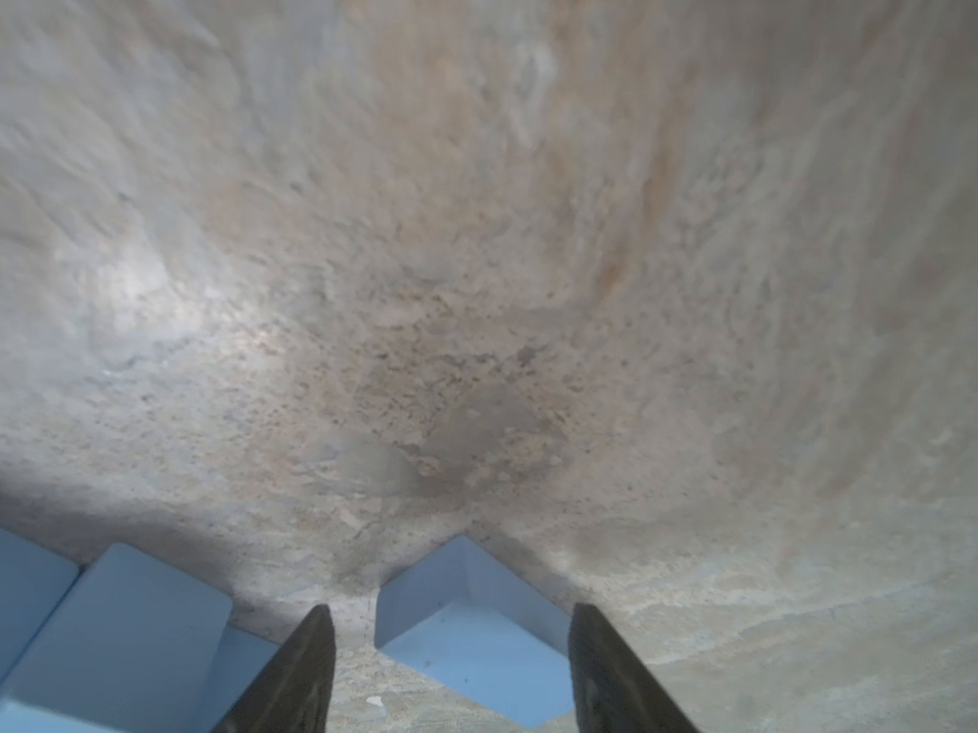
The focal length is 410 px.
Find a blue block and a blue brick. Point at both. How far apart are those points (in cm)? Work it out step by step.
Blue block: at (467, 624), depth ≈ 9.4 cm
Blue brick: at (112, 667), depth ≈ 8.0 cm
Offset across the image ≈ 6.9 cm
Depth offset = 9.4 - 8.0 = 1.4 cm
Distance = sqrt(offset across the image^2 + depth offset^2) = sqrt(6.9^2 + 1.4^2) = 7.0 cm
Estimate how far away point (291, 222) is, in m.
0.06
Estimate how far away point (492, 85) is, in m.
0.06
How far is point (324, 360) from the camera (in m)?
0.07
